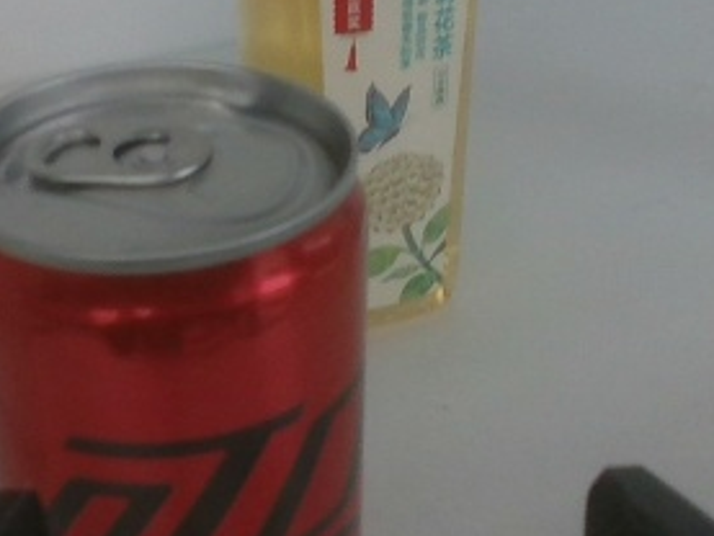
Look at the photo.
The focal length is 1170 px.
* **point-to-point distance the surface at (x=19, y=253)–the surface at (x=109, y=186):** 0.6 inches
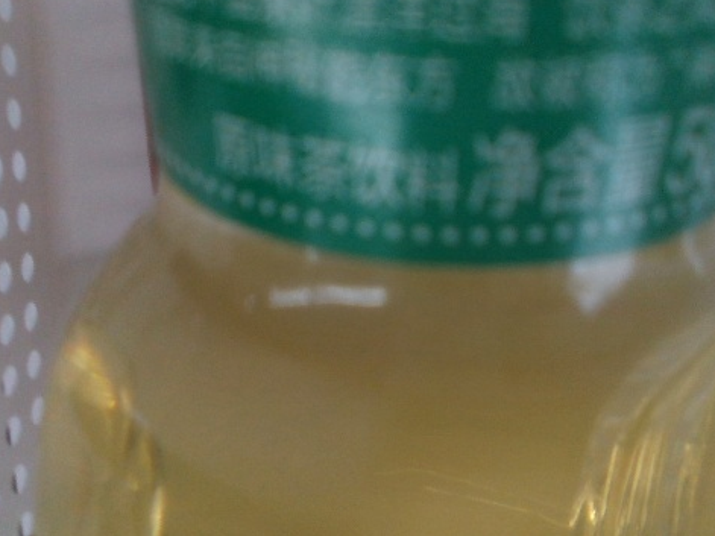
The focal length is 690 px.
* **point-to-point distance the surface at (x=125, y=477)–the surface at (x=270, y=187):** 4.6 inches
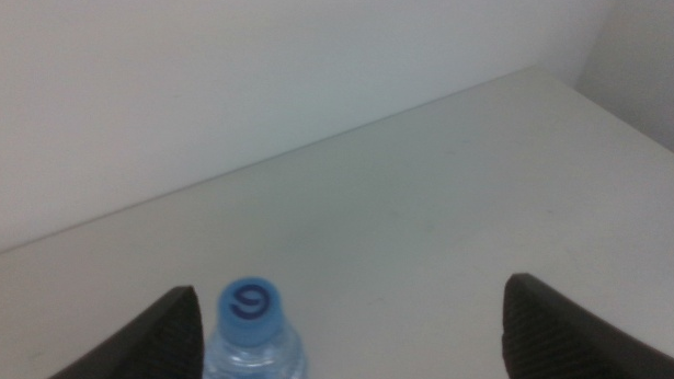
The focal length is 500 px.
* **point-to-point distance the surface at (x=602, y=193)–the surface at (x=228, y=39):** 17.3 inches
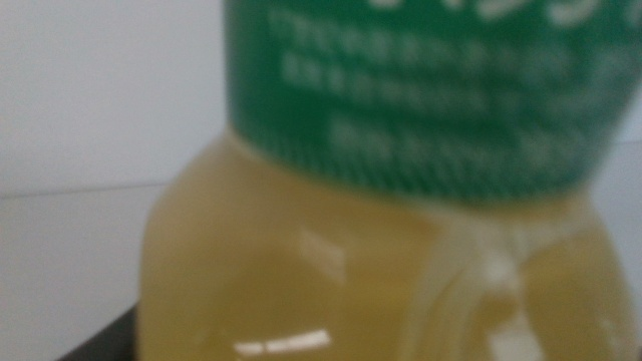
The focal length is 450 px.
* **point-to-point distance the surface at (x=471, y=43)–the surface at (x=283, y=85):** 5.4 inches
